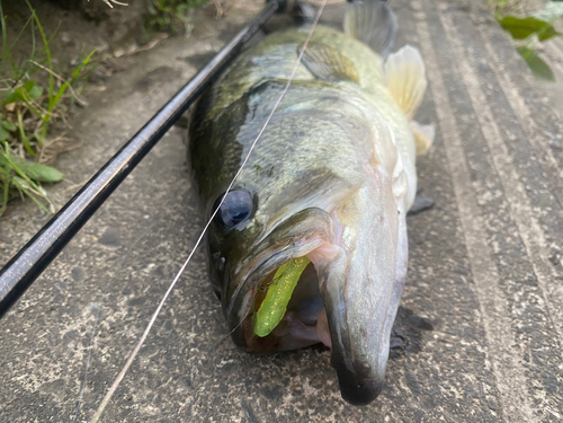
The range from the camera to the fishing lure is 183 mm.
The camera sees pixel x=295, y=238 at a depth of 176 mm.
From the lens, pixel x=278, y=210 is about 196 mm away.
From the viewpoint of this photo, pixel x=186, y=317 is 231 mm away.
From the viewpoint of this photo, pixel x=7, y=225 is 270 mm away.
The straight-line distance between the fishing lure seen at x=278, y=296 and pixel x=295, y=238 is 24 mm.
